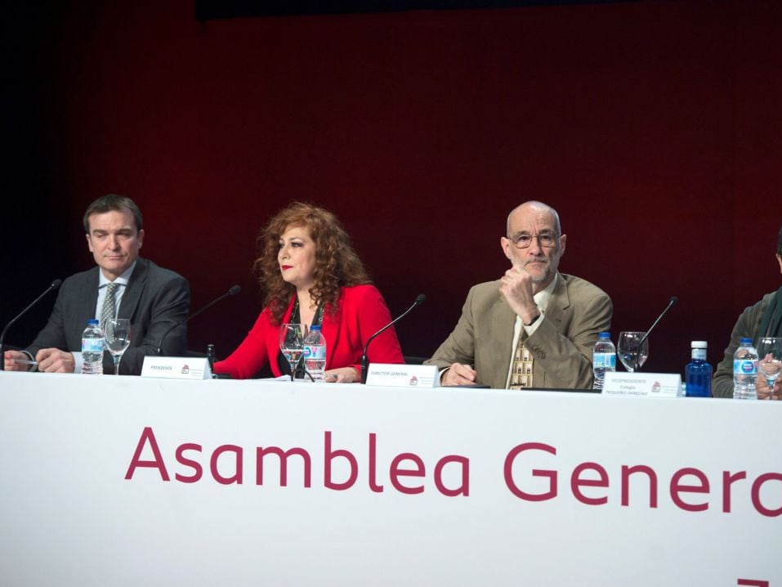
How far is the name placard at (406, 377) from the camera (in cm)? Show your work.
Opposite edges: (367, 373), (439, 377)
Actual size parallel to the image plane ≈ 17.0 cm
Size in pixels = √((439 - 367)² + (377 - 373)²) = 72 px
Focal length ≈ 1770 px
Depth = focal length × actual size / size in pixels = 1770 × 17.0 / 72 = 417.9 cm
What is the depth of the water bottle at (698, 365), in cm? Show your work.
Opposite edges: (699, 340), (698, 397)
Actual size parallel to the image plane ≈ 14.0 cm
Size in pixels = √((699 - 698)² + (397 - 340)²) = 57 px
Depth = focal length × actual size / size in pixels = 1770 × 14.0 / 57 = 434.7 cm
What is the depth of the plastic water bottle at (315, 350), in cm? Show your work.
Opposite edges: (314, 326), (314, 381)
Actual size parallel to the image plane ≈ 15.7 cm
Size in pixels = 381 - 326 = 55 px
Depth = focal length × actual size / size in pixels = 1770 × 15.7 / 55 = 505.3 cm
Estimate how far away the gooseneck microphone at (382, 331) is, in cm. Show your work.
Opposite edges: (424, 294), (360, 380)
Actual size parallel to the image plane ≈ 31.8 cm
Size in pixels = √((424 - 360)² + (380 - 294)²) = 107 px
Depth = focal length × actual size / size in pixels = 1770 × 31.8 / 107 = 526.0 cm
